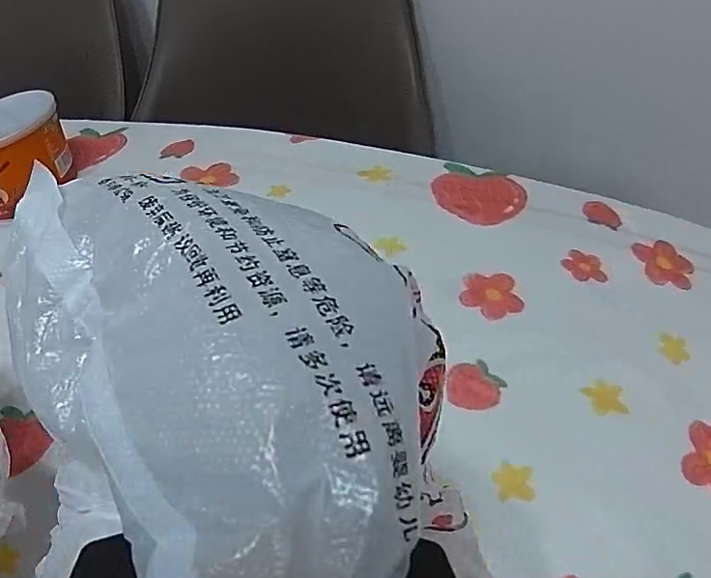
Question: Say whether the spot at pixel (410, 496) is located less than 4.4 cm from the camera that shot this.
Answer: No

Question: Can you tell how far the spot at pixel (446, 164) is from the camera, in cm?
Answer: The depth is 49.5 cm.

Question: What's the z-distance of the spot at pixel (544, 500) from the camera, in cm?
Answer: 27.9 cm or so.

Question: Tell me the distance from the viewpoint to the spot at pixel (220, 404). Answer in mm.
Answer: 88 mm or so.

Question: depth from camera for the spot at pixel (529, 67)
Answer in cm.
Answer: About 89.7 cm.

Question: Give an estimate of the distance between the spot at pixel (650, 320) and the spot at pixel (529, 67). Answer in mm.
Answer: Straight line: 656 mm.

